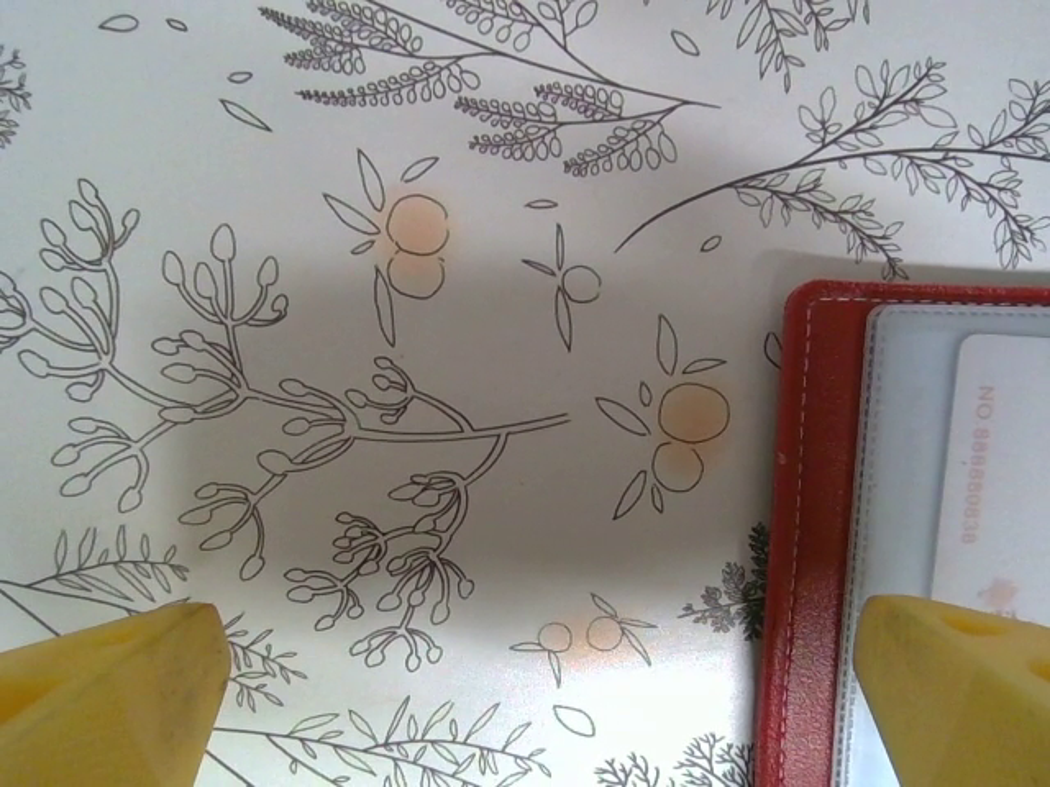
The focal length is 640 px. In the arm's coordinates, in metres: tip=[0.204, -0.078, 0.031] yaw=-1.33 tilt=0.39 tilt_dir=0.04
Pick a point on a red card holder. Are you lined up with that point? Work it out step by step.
Red card holder: at (826, 315)
Spot straight below the gripper: (531, 576)
Error right in the picture ≈ 0.050 m
Error up in the picture ≈ 0.046 m
Picture right, in the arm's axes = (cos(yaw), sin(yaw)) = (cos(-1.33), sin(-1.33)) = (0.238, -0.971)
Picture up, in the arm's axes = (-sin(yaw), cos(yaw)) = (0.971, 0.238)
Move = error right · picture right + error up · picture up = 0.050 · (0.238, -0.971) + 0.046 · (0.971, 0.238) = (0.057, -0.038) m
Target = tip + move = (0.204, -0.078) + (0.057, -0.038) = (0.261, -0.116) m
Distance to move = √(0.057² + (-0.038)²) = 0.069 m
Lined up (within 0.02 m)? 0.069 ≥ 0.02, so no
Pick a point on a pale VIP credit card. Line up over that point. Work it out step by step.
Pale VIP credit card: at (993, 532)
Spot straight below the gripper: (531, 576)
Error right in the picture ≈ 0.081 m
Error up in the picture ≈ 0.008 m
Picture right, in the arm's axes = (cos(yaw), sin(yaw)) = (cos(-1.33), sin(-1.33)) = (0.238, -0.971)
Picture up, in the arm's axes = (-sin(yaw), cos(yaw)) = (0.971, 0.238)
Move = error right · picture right + error up · picture up = 0.081 · (0.238, -0.971) + 0.008 · (0.971, 0.238) = (0.027, -0.077) m
Target = tip + move = (0.204, -0.078) + (0.027, -0.077) = (0.231, -0.155) m
Distance to move = √(0.027² + (-0.077)²) = 0.082 m
Lined up before moving (within 0.02 m)? 0.082 ≥ 0.02, so no
